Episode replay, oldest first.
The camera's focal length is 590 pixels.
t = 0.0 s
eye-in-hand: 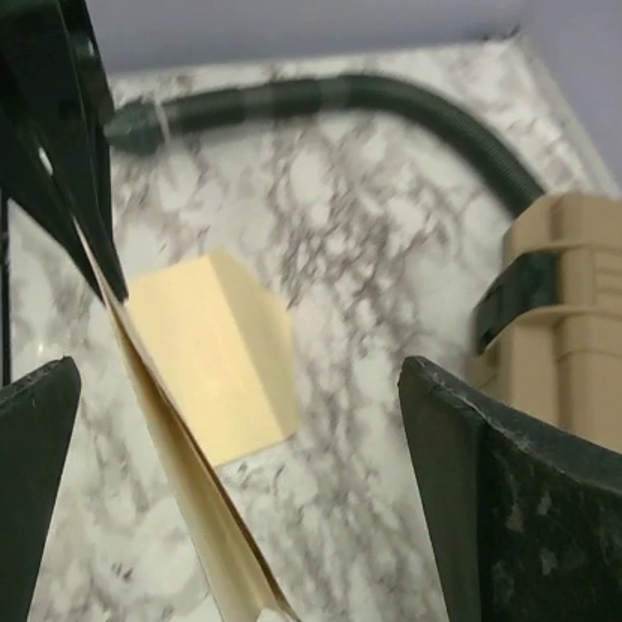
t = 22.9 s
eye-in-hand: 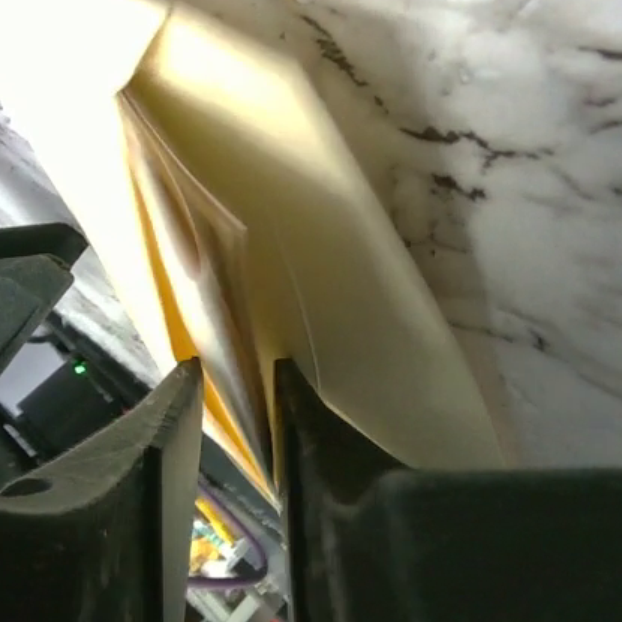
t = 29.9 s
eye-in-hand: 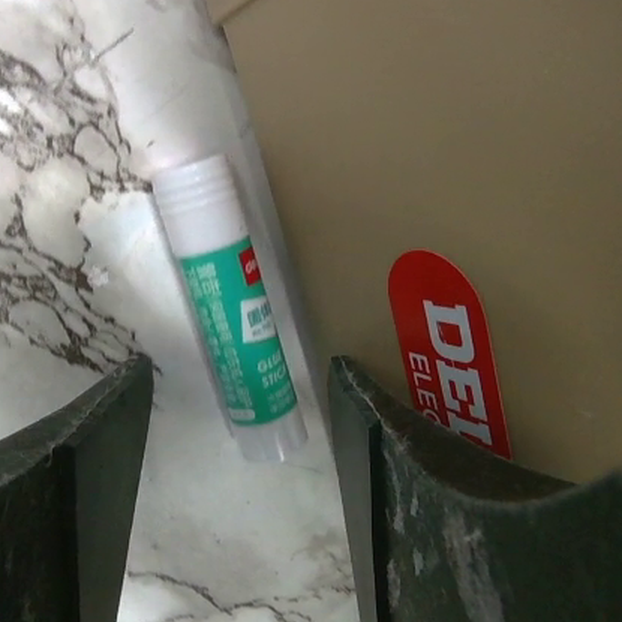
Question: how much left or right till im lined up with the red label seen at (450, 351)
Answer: right 1.7 in

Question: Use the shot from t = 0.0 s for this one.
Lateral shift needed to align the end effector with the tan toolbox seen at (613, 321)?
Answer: right 9.9 in

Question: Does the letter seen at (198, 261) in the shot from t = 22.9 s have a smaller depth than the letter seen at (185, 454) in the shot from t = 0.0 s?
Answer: yes

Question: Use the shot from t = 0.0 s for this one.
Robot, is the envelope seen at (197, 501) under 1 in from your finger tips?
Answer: no

